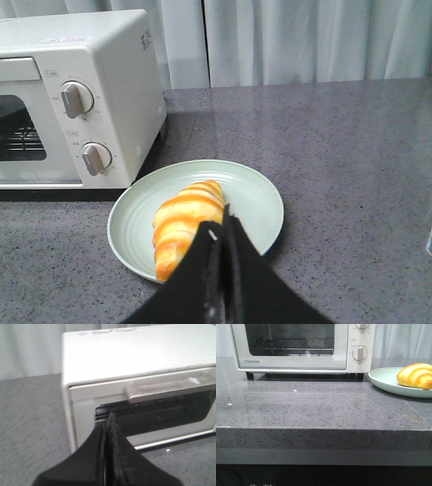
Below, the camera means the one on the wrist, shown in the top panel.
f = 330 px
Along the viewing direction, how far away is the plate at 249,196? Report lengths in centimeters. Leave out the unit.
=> 41.2
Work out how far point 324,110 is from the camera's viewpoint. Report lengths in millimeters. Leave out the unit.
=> 615
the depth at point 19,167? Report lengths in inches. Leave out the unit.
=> 16.7
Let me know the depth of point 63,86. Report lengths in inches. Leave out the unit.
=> 13.7
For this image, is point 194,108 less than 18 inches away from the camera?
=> no
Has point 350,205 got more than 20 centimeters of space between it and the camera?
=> yes
